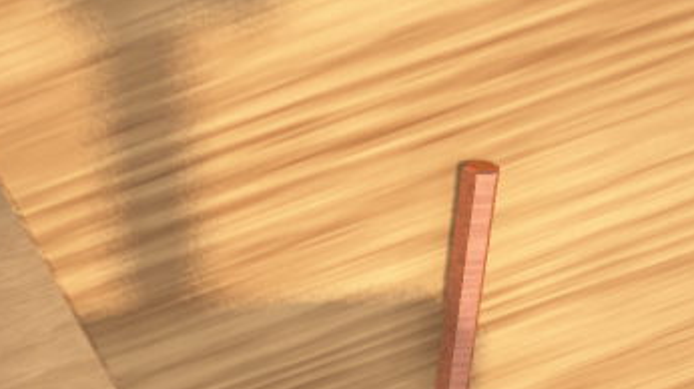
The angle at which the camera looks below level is 65 deg.
